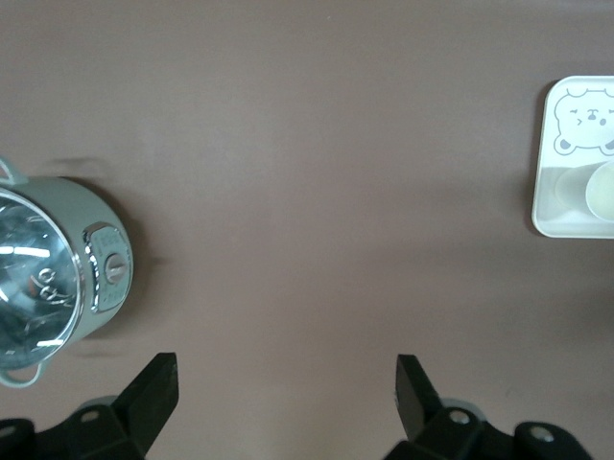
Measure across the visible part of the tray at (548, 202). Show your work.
Physical span ≈ 22.2 cm
Edges: (573, 77), (573, 237)
Apparent span = 237 - 77 = 160 px
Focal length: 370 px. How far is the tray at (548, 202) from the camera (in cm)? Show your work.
Depth = focal length * physical span / apparent span = 370 * 22.2 / 160 = 51.3 cm
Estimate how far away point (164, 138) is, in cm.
55.1
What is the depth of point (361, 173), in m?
0.544
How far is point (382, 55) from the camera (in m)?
0.515
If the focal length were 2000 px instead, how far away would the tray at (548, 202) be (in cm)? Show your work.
Depth = focal length * physical span / apparent span = 2000 * 22.2 / 160 = 277.5 cm
